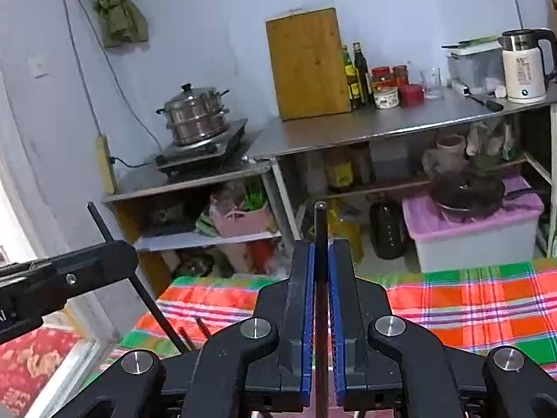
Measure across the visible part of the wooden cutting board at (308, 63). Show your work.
Real size ≈ 31.1 cm
Opposite edges: (271, 69), (342, 59)
Apparent size = √((342 - 271)² + (69 - 59)²) = 72 px
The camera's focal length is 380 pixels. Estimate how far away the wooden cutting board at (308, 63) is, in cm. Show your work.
Depth = focal length · real size / apparent size = 380 · 31.1 / 72 = 164.1 cm
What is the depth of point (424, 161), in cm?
157.1
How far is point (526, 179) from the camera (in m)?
1.418
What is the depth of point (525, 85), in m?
1.113
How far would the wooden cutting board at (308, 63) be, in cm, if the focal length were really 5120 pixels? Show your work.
Depth = focal length · real size / apparent size = 5120 · 31.1 / 72 = 2211.6 cm
